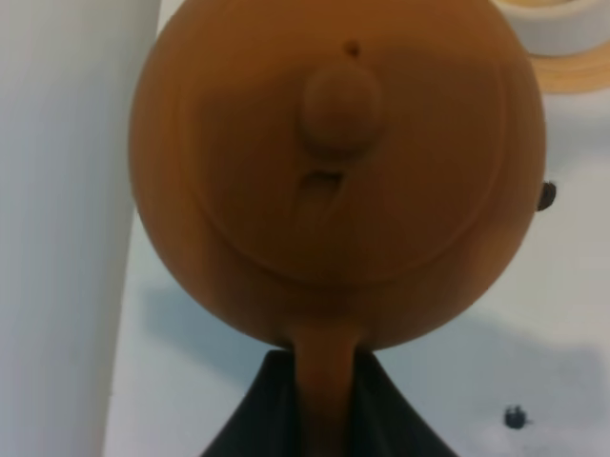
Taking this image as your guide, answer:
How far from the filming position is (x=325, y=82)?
9.4 cm

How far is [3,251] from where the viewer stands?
30.6 centimetres

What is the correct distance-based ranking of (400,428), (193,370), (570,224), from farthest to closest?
1. (193,370)
2. (570,224)
3. (400,428)

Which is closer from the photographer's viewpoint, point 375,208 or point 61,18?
point 375,208

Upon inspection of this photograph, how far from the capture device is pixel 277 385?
10.2 centimetres

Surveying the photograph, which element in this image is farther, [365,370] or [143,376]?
[143,376]

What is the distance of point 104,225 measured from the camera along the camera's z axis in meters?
0.32

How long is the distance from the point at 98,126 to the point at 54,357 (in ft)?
0.43

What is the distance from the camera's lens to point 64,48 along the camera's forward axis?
30.2cm

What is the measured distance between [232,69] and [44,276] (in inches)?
10.29

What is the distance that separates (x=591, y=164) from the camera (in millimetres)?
197

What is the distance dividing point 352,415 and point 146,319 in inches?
8.39

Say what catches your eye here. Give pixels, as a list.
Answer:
- teapot (335, 170)

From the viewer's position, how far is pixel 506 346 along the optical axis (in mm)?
207

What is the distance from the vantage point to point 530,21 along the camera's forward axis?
184 mm

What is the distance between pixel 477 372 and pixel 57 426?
9.44 inches

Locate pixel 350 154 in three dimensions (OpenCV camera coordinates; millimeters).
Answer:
(7, -13, 96)

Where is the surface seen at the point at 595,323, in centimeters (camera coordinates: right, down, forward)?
(9.4, 3.0, 19.4)
